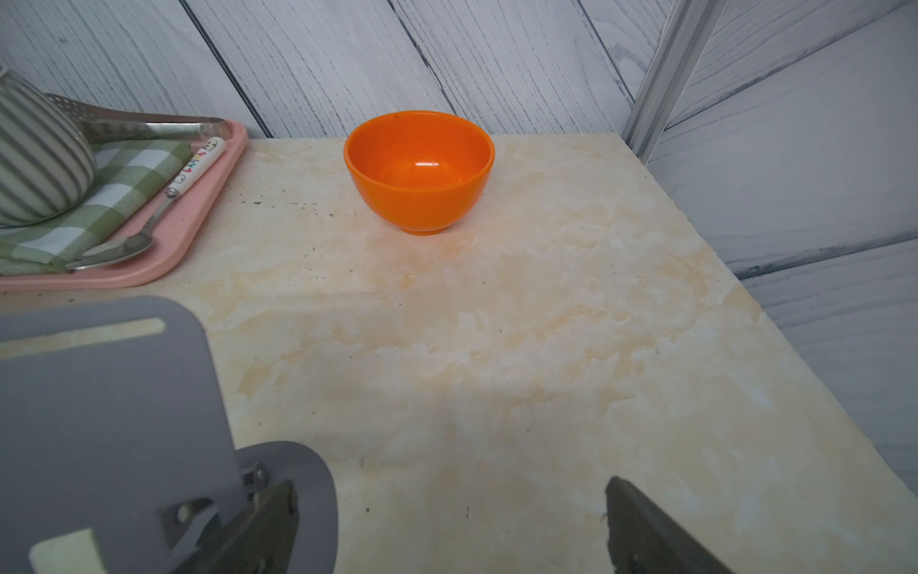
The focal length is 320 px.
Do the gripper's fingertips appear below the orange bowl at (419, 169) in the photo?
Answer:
yes
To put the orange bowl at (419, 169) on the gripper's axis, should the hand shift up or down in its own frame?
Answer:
up
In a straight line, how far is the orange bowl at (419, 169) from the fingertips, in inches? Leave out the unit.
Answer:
9.5
